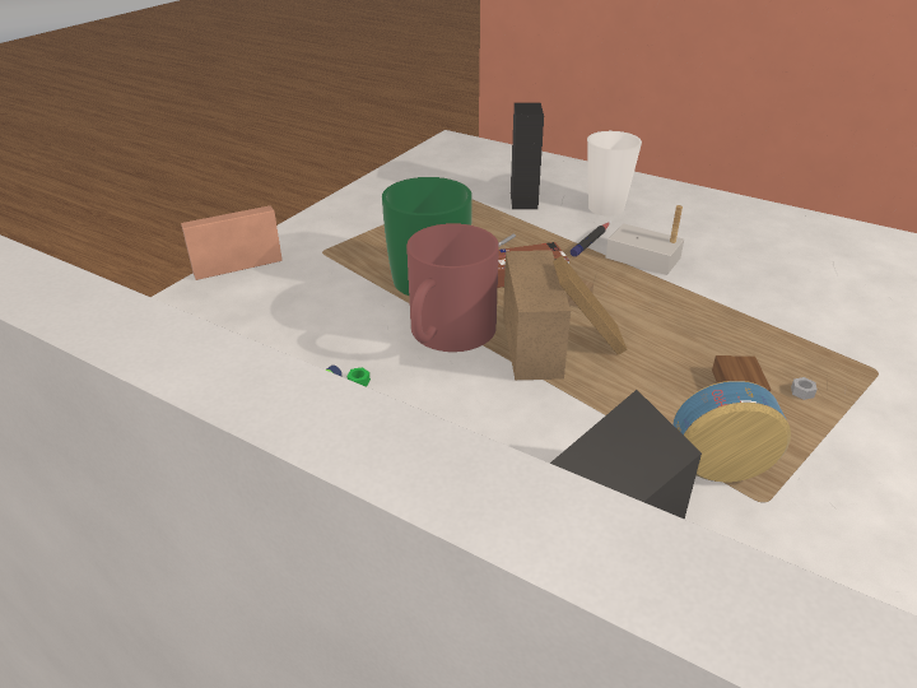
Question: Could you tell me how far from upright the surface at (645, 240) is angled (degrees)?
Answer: 90

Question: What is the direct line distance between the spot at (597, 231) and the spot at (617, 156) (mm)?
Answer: 98

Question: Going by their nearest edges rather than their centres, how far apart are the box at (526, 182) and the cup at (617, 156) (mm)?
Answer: 59

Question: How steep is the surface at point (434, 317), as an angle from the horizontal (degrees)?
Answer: 90

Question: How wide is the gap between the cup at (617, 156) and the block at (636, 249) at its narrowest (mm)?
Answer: 70

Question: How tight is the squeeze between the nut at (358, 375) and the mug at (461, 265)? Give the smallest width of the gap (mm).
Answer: 54

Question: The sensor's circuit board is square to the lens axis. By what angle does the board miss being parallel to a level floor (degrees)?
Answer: 54

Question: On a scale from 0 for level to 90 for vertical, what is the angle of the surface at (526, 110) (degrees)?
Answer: 1

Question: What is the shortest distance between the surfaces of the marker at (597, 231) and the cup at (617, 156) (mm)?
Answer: 27

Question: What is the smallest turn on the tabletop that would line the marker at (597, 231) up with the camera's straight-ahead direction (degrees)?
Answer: 35

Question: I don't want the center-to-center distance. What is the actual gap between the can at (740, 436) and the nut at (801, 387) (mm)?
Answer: 101

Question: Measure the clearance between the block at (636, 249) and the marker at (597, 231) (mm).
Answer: 25

